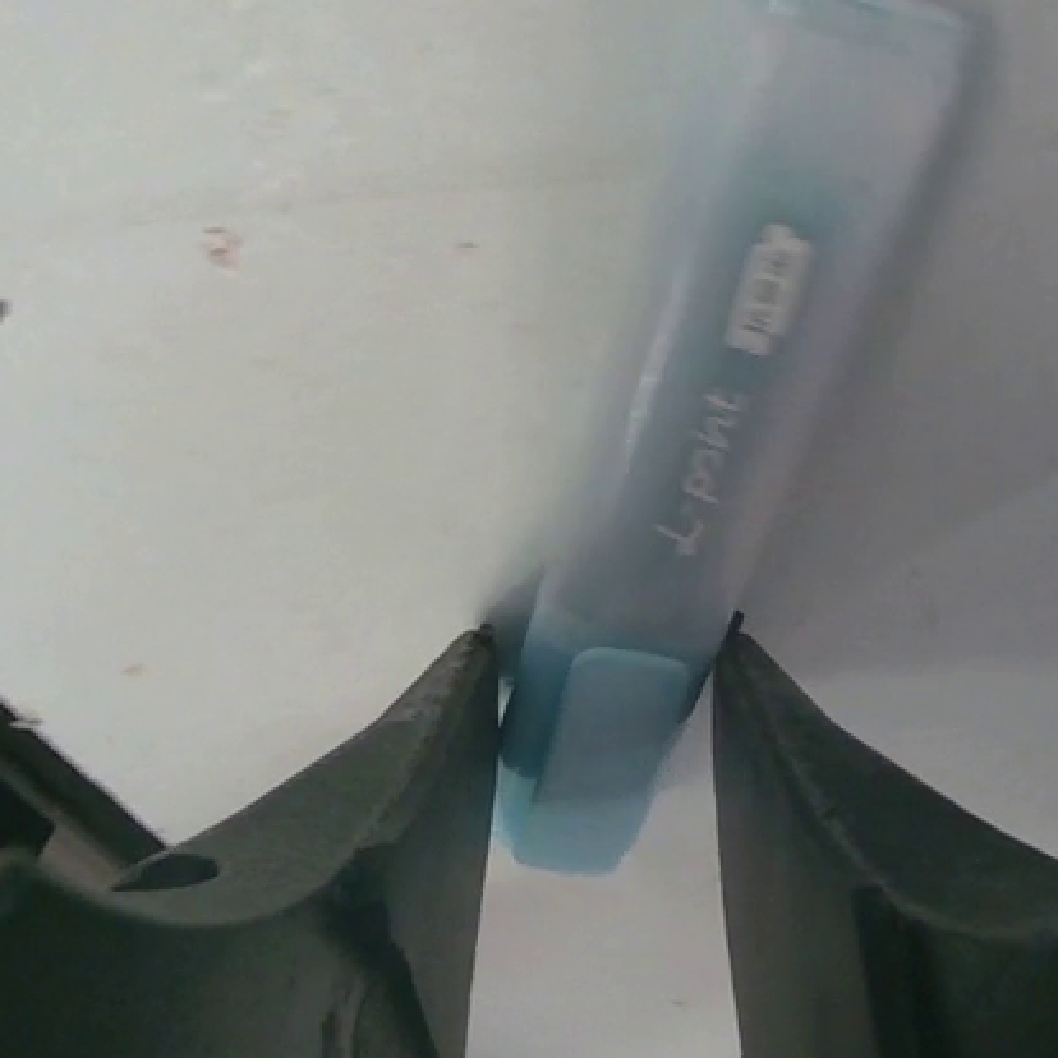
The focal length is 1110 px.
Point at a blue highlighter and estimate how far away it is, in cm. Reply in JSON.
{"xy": [811, 139], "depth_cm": 10.8}
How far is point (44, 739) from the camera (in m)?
0.170
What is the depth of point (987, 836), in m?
0.082
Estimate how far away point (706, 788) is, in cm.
16.9
